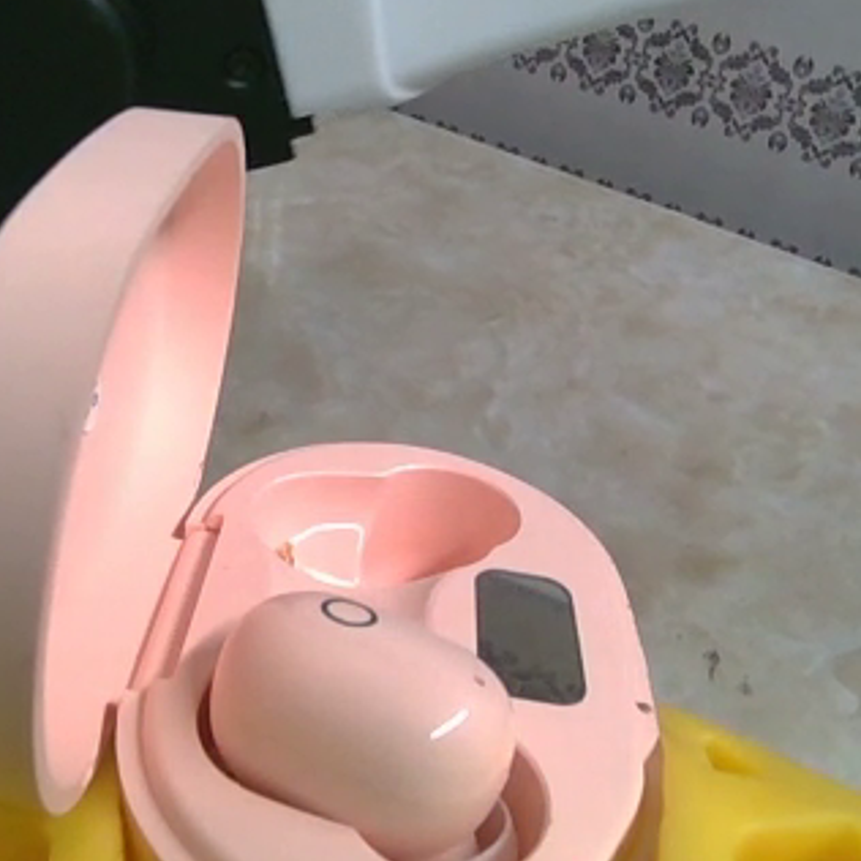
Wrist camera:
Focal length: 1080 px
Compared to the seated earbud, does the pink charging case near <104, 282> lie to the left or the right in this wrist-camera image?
left
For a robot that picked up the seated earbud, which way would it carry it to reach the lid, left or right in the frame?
left
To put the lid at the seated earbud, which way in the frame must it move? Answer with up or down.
down
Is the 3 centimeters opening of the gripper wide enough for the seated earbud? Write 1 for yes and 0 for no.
1
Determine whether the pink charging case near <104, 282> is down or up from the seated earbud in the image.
up
